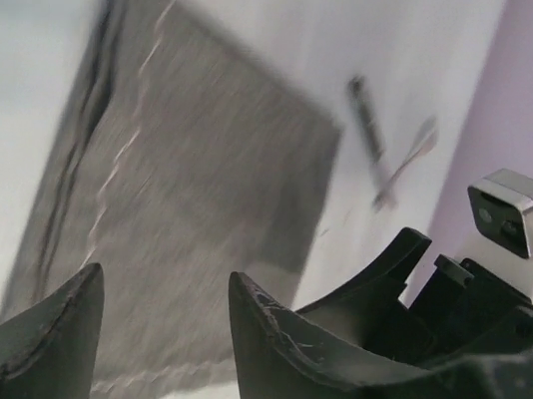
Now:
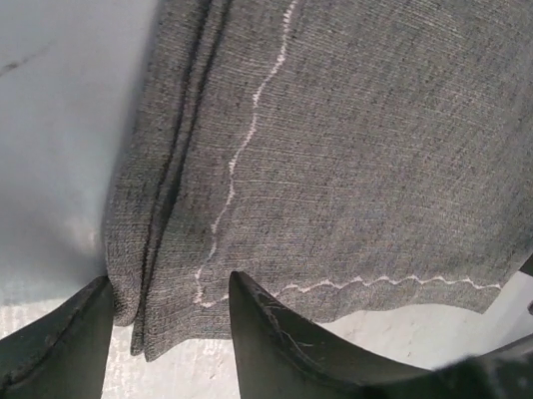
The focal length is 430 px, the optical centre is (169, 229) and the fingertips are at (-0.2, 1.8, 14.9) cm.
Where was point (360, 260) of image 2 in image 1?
[166, 356]
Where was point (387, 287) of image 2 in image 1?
[189, 373]
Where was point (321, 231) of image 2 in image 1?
[134, 340]
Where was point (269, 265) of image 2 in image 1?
[102, 367]
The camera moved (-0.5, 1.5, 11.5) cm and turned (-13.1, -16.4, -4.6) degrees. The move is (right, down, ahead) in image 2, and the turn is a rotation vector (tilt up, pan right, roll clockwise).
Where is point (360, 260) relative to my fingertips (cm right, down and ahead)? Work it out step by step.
Match in image 1: (166, 356)
Lens distortion: small
Without the rotation = (166, 356) rotated by (13.1, 16.4, 4.6) degrees = (284, 261)
Parallax in x = 284 - 360 = -76 px
Pixels from centre = 284 - 169 = 115 px
Depth = (focal length * move right - pixels from centre * move ahead) / parallax = (430 * (-0.5) - 115 * 11.5) / (-76) = (-215 - 1322.5) / (-76) = -1537.5 / (-76) = 20.2 cm
Right of the camera = (x - centre x) * depth / focal length = (360 - 169) * 20.2 / 430 = 9.0 cm
Down from the camera = (y - centre y) * depth / focal length = (260 - 229) * 20.2 / 430 = 1.5 cm
From the fingertips = (right, down, depth) - fingertips = (9.0, 1.5, 20.2) - (-0.2, 1.8, 14.9) = (9.2, -0.3, 5.3) cm
Is that point where the fingertips would close? no
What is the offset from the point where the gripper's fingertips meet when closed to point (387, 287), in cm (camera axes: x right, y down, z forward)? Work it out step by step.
Match in image 1: (189, 373)
Lens distortion: small
Without the rotation = (189, 373) rotated by (13.1, 16.4, 4.6) degrees = (306, 280)
Parallax in x = 306 - 387 = -81 px
Pixels from centre = 306 - 169 = 137 px
Depth = (focal length * move right - pixels from centre * move ahead) / parallax = (430 * (-0.5) - 137 * 11.5) / (-81) = (-215 - 1575.5) / (-81) = -1790.5 / (-81) = 22.1 cm
Right of the camera = (x - centre x) * depth / focal length = (387 - 169) * 22.1 / 430 = 11.2 cm
Down from the camera = (y - centre y) * depth / focal length = (287 - 229) * 22.1 / 430 = 3.0 cm
From the fingertips = (right, down, depth) - fingertips = (11.2, 3.0, 22.1) - (-0.2, 1.8, 14.9) = (11.4, 1.2, 7.2) cm
Is that point where the fingertips would close? no
